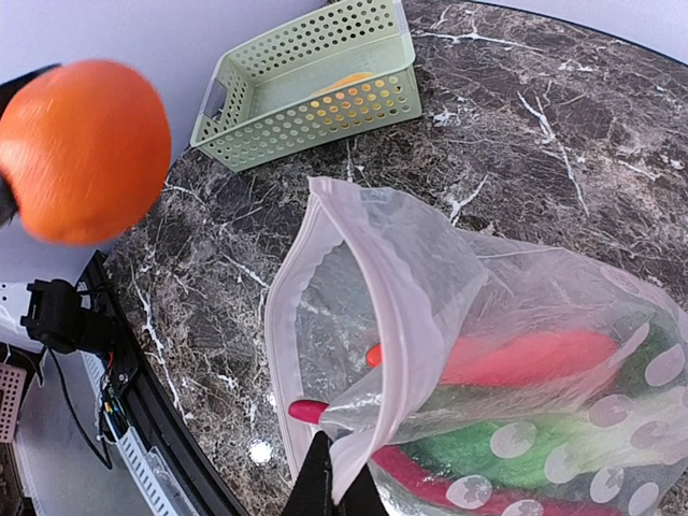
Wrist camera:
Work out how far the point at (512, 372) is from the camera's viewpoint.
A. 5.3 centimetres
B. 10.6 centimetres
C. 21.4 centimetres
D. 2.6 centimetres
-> C
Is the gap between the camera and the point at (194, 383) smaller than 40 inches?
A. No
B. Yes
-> B
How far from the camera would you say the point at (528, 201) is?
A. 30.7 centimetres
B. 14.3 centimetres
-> A
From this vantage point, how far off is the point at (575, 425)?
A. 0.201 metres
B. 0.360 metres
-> A
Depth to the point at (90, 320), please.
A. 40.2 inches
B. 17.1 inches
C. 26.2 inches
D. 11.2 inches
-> B
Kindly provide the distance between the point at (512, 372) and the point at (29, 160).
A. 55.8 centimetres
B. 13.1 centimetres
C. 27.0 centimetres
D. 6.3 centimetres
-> C
